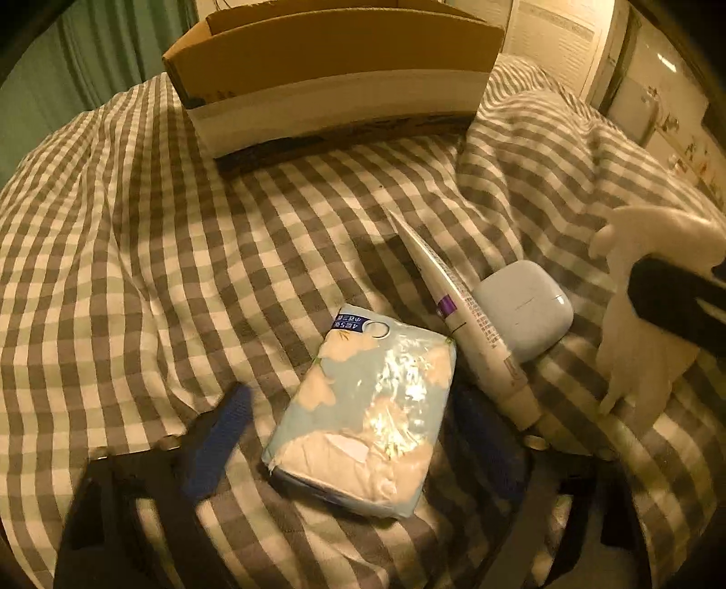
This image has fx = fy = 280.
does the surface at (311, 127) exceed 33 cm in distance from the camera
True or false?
False
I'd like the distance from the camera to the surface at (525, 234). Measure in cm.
Approximately 14.0 cm
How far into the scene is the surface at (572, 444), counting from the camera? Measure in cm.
Approximately 7.8 cm
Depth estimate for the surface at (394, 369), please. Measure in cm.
Approximately 9.6 cm
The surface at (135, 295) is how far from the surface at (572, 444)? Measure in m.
Approximately 0.212 m
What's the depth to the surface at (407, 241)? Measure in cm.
Approximately 12.4 cm
